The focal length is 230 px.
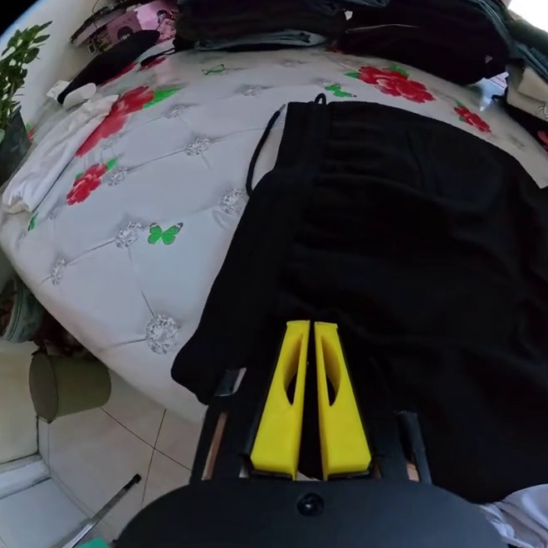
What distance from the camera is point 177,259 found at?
289 millimetres

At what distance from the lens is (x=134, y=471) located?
1048mm

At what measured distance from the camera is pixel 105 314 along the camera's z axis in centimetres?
27.2

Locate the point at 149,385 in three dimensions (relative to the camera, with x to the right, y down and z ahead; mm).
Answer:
(-161, 128, 250)

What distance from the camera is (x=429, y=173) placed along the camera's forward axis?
26.9 cm

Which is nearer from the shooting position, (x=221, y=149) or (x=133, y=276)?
(x=133, y=276)

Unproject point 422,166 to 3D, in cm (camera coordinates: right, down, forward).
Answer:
(19.6, -16.2, 27.2)

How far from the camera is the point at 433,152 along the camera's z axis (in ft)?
0.915

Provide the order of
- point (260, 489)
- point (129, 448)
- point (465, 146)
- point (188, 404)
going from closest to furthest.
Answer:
point (260, 489), point (188, 404), point (465, 146), point (129, 448)

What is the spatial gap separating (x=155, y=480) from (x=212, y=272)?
1634 millimetres

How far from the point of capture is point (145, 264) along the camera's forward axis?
0.949 ft

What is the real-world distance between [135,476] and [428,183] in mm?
1948

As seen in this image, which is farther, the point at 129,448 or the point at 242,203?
the point at 129,448

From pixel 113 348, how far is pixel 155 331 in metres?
0.080

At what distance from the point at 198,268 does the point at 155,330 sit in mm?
89

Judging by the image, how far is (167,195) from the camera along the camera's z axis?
33.5 centimetres

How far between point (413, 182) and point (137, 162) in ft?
1.482

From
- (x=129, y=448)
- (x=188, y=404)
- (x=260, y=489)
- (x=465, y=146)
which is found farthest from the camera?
(x=129, y=448)

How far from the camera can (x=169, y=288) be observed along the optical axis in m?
0.273

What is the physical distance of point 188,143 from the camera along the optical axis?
0.377m

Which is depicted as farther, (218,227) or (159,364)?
(218,227)

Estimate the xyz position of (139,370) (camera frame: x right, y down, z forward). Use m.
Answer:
(-0.174, 0.110, 0.253)

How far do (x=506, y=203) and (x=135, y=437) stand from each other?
195.0 cm
